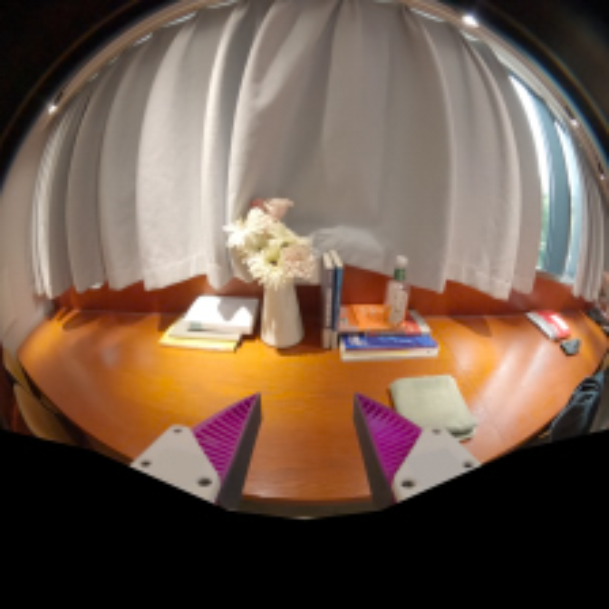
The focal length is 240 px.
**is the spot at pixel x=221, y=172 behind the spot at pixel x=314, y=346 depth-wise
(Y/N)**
N

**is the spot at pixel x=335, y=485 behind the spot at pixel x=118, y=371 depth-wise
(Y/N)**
N

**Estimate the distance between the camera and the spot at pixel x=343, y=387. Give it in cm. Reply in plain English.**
I'd say 53.3cm.

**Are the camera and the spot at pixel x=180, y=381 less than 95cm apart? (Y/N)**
Y

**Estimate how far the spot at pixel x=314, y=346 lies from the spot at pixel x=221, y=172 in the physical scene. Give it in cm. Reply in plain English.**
About 54.0cm.

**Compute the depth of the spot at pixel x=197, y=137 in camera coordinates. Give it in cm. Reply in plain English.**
Its depth is about 54.8cm.

